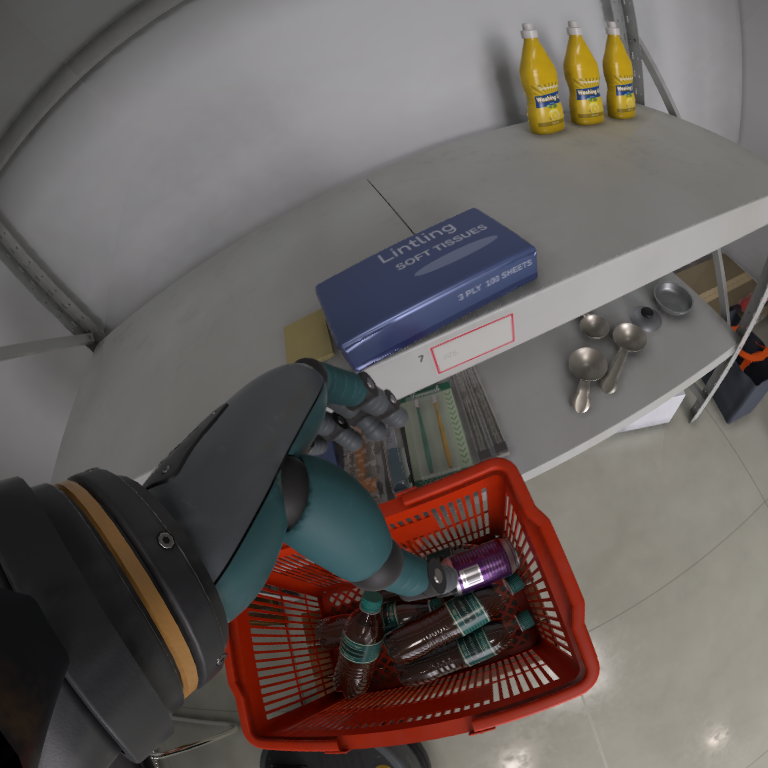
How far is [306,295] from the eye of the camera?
42.5 centimetres

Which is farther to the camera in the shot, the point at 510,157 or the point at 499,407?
the point at 499,407

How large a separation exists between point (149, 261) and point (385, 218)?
0.556 m

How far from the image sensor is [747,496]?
2.192 feet

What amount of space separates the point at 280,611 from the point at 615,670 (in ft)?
3.477

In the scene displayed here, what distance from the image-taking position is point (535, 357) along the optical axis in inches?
30.99

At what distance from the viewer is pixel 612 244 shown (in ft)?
1.000

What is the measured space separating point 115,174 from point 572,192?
0.807 metres

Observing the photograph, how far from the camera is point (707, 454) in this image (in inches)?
31.72

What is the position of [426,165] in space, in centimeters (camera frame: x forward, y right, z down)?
(55.6, 7.6, -39.0)

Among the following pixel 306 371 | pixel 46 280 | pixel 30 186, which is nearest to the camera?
pixel 306 371

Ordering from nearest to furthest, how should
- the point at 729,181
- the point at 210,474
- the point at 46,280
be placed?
the point at 210,474 → the point at 729,181 → the point at 46,280

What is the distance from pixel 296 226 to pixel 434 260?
364mm

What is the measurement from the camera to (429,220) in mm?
434

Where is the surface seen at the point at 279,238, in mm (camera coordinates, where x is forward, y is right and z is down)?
(567, -181, -251)

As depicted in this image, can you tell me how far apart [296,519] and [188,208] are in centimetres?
74.9

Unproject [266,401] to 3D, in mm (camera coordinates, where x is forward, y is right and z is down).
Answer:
(106, -36, 5)

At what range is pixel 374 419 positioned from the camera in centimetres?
20.5

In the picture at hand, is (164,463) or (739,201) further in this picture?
(739,201)

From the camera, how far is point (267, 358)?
38.0cm

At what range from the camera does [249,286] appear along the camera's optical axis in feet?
1.638

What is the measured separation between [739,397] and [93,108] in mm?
1791

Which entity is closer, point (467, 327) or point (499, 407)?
point (467, 327)
